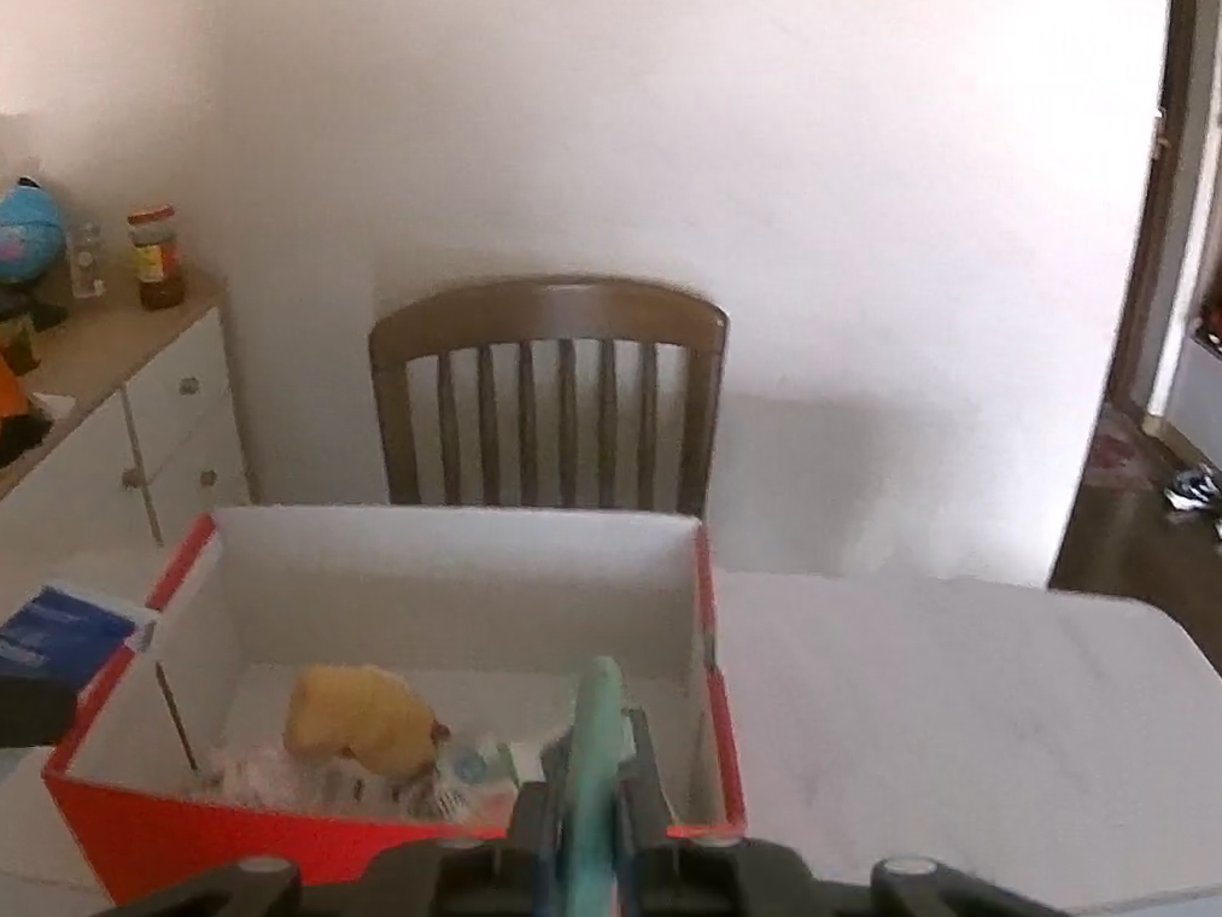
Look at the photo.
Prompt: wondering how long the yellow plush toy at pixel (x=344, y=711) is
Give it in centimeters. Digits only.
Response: 7.1

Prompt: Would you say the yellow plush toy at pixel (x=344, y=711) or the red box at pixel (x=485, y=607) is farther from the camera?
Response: red box

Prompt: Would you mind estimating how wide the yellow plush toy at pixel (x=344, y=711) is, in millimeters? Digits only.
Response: 44

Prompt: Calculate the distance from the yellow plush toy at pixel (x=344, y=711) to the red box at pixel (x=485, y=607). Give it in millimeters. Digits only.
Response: 126

